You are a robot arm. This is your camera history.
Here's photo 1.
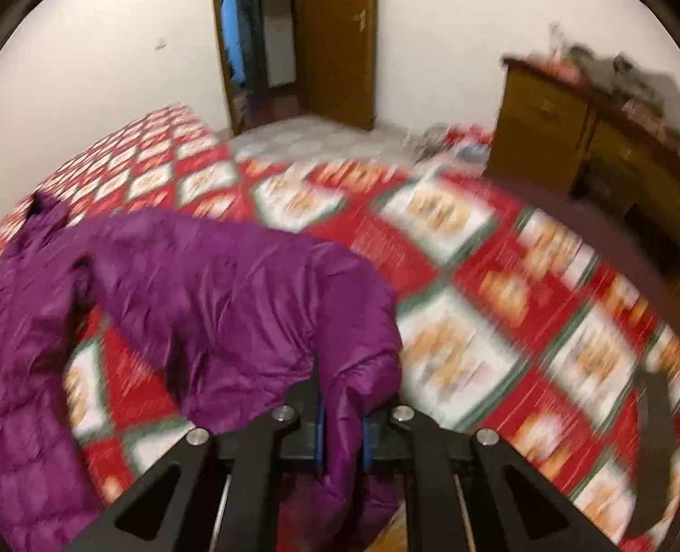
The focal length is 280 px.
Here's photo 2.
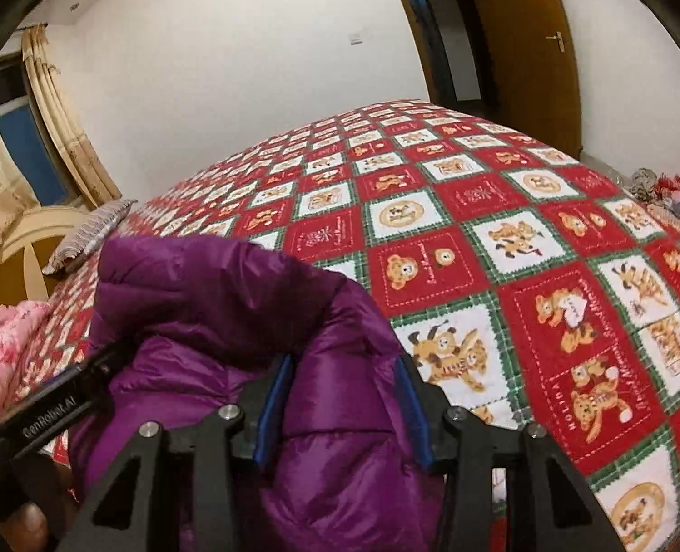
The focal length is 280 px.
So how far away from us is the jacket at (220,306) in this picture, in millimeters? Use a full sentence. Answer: From the lens, the jacket at (220,306) is about 107 mm away.
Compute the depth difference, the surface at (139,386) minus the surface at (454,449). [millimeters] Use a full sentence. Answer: Taking the surface at (454,449) as the reference, the surface at (139,386) is farther away by 29 mm.
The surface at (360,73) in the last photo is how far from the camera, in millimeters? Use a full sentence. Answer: The depth of the surface at (360,73) in the last photo is 1603 mm.
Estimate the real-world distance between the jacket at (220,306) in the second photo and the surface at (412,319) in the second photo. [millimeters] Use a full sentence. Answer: distance from the jacket at (220,306) in the second photo to the surface at (412,319) in the second photo is roughly 134 mm
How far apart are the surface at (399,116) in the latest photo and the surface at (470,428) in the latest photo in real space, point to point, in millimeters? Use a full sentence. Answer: A string stretched from the surface at (399,116) in the latest photo to the surface at (470,428) in the latest photo would measure 777 mm.
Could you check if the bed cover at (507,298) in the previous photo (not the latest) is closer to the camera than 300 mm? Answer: Yes
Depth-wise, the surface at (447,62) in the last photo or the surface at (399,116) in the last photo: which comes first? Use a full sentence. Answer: Depth-wise, of the surface at (447,62) in the last photo and the surface at (399,116) in the last photo, the nearer is the surface at (399,116) in the last photo.
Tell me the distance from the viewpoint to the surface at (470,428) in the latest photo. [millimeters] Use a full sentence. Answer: In camera coordinates, the surface at (470,428) in the latest photo has a depth of 63 mm.
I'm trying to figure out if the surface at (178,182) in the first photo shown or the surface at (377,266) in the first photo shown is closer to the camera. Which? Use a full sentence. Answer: In the depth comparison of the surface at (178,182) in the first photo shown and the surface at (377,266) in the first photo shown, the closer one is the surface at (377,266) in the first photo shown.
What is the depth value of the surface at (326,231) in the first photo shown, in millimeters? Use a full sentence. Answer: From the lens, the surface at (326,231) in the first photo shown is about 232 mm away.
